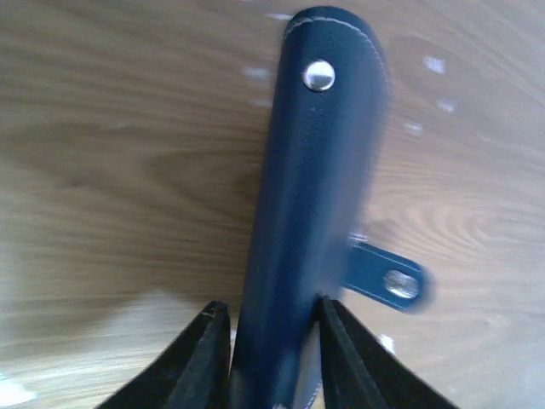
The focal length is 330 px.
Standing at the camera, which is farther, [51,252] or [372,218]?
[372,218]

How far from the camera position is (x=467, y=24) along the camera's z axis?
0.16m

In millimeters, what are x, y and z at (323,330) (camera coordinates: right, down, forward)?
(13, 32, 86)

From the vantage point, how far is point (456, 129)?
17.5 cm

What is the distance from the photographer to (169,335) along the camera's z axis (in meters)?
0.12

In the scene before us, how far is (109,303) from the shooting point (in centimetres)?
10.4

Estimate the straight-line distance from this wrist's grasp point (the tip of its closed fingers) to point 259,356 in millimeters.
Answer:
11

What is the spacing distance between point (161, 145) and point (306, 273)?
0.06 m

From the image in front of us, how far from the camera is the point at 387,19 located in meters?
0.14

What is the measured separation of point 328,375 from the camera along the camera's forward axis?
85mm

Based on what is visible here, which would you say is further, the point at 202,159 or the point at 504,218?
the point at 504,218

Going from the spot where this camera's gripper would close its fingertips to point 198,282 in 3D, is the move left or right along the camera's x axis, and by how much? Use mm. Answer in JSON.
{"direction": "left", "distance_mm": 27}

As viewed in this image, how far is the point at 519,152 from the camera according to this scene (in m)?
0.21

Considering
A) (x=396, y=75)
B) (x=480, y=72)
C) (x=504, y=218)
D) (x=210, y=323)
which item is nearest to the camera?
(x=210, y=323)

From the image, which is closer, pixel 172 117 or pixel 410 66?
pixel 172 117

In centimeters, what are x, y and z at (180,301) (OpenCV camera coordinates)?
(-3.3, 3.3, 11.6)

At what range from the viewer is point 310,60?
0.08m

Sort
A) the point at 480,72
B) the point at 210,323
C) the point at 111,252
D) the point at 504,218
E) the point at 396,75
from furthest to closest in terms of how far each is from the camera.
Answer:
1. the point at 504,218
2. the point at 480,72
3. the point at 396,75
4. the point at 111,252
5. the point at 210,323

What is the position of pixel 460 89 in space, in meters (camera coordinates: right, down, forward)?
(0.096, -0.060, 0.170)

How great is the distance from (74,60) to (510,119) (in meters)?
0.23

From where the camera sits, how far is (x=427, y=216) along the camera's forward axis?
178 mm

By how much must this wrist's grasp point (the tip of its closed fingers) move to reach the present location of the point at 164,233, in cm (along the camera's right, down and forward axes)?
(-3.6, -2.4, 1.2)

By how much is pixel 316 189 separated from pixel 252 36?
60 mm

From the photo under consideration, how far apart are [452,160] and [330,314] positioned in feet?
0.45

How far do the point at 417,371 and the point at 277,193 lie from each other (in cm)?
18.3

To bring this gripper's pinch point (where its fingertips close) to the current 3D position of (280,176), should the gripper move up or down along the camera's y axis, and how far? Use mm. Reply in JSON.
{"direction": "up", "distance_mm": 40}

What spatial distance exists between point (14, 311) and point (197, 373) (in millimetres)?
63
